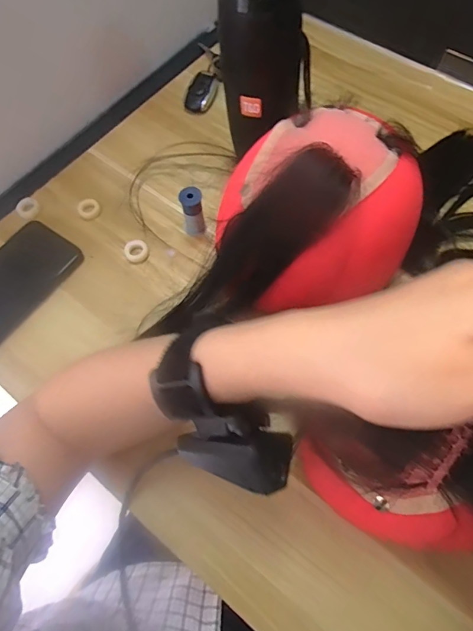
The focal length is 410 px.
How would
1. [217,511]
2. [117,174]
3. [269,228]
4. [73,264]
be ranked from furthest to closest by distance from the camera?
1. [117,174]
2. [73,264]
3. [217,511]
4. [269,228]

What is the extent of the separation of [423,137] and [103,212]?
1.194 ft

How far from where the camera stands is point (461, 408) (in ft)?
0.477

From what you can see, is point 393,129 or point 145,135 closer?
point 393,129

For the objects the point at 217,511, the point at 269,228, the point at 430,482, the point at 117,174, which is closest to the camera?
the point at 430,482

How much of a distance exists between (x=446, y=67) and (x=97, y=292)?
489mm

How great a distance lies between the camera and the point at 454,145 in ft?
1.530

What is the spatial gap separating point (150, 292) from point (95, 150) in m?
0.202

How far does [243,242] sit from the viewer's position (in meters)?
0.321

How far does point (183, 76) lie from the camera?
0.531 metres

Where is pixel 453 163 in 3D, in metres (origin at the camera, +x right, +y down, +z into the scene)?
(0.240, -0.168, 0.457)

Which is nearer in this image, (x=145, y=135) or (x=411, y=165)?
(x=411, y=165)

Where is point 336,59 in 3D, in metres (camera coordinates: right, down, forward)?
(0.108, -0.276, 0.447)

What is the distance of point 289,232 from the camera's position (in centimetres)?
31.4

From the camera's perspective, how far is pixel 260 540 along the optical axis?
0.342 m

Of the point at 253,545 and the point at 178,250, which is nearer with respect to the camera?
the point at 253,545

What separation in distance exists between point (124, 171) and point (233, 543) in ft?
1.285

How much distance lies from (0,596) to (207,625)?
28.9 centimetres

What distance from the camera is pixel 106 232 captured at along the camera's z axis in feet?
1.429

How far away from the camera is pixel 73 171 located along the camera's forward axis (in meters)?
0.473

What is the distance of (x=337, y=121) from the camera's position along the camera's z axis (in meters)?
0.323

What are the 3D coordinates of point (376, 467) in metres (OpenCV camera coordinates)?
(0.084, 0.092, 0.249)

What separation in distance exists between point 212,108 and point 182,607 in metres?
0.567
